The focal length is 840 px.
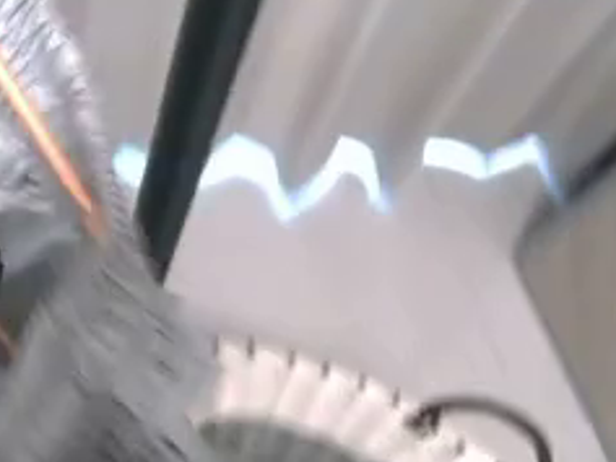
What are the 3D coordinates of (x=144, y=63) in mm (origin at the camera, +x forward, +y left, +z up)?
(1176, 230, 234)

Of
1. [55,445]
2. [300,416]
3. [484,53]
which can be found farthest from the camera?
[484,53]

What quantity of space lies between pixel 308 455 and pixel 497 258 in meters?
0.789

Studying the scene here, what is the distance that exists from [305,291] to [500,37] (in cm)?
52.2

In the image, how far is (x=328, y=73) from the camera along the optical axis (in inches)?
51.35

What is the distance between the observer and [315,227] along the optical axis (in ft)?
5.087

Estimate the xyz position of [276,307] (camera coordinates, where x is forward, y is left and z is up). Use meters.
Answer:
(1.428, 0.054, -0.131)

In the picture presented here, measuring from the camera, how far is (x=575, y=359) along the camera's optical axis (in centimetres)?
149.4

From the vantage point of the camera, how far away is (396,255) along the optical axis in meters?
1.572

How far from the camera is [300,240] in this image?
4.999 ft

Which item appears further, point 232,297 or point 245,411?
point 232,297

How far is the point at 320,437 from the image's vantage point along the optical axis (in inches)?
36.80

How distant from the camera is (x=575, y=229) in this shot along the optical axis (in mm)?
1504

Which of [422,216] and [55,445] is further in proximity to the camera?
[422,216]

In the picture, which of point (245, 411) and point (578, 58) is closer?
point (245, 411)

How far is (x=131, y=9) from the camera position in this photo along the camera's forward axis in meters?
1.072

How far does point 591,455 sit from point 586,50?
679 millimetres

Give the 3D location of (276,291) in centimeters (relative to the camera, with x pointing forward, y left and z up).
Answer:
(144.4, 5.5, -10.6)

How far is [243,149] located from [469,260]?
1.598 feet

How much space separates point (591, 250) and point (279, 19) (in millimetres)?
688

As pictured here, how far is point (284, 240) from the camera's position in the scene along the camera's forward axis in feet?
4.963

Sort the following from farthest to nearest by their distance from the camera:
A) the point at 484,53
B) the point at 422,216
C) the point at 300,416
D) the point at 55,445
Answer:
the point at 422,216, the point at 484,53, the point at 300,416, the point at 55,445

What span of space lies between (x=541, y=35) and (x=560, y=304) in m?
0.480
